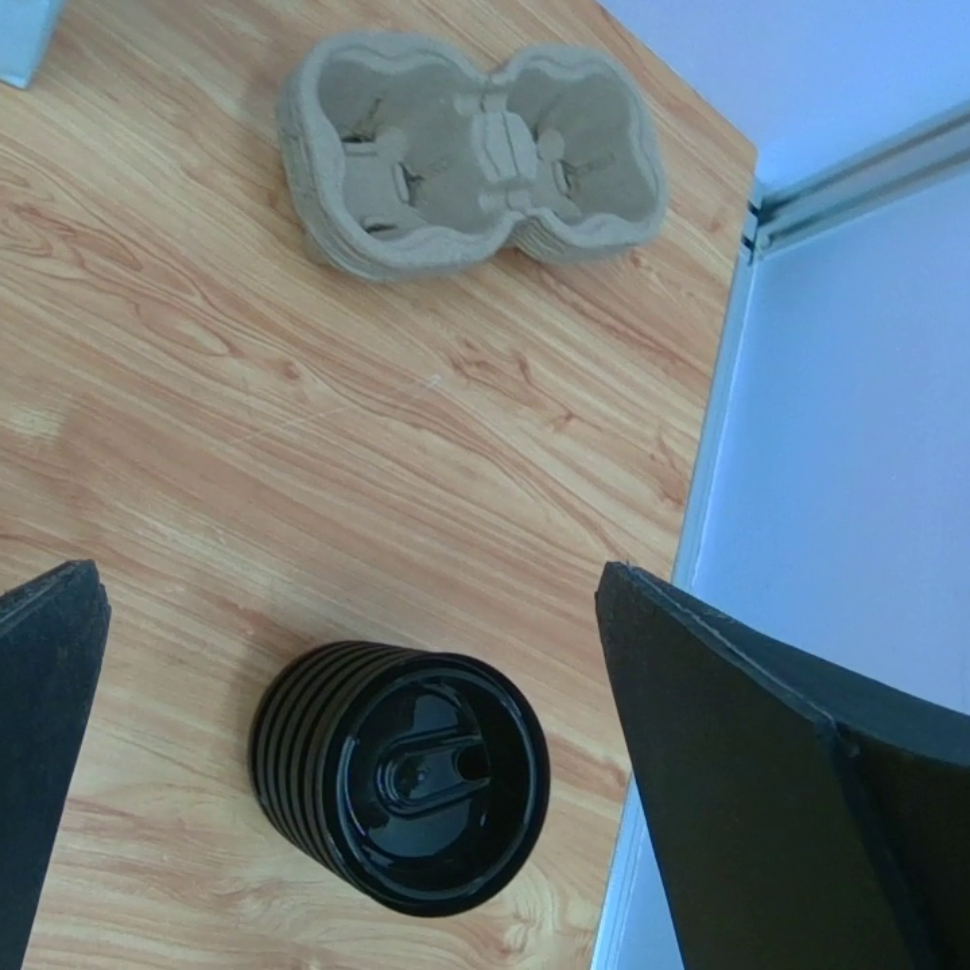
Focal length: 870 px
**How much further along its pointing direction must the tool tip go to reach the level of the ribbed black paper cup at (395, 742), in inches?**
1.8 inches

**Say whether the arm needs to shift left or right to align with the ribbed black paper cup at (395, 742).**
right

